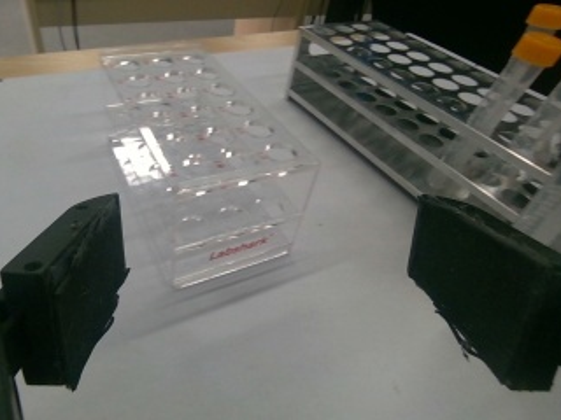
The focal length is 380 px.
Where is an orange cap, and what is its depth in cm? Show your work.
Location: (539, 48)
Edges: (532, 64), (546, 33)
Apparent size = sqrt((546 - 532)^2 + (64 - 33)^2) = 34 px
Actual size: about 1.8 cm
Depth = focal length * actual size / apparent size = 380 * 1.8 / 34 = 20.1 cm
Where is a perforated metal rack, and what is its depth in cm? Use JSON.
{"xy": [398, 118], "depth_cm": 29.7}
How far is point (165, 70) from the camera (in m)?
0.26
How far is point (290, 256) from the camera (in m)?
0.24
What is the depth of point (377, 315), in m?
0.21
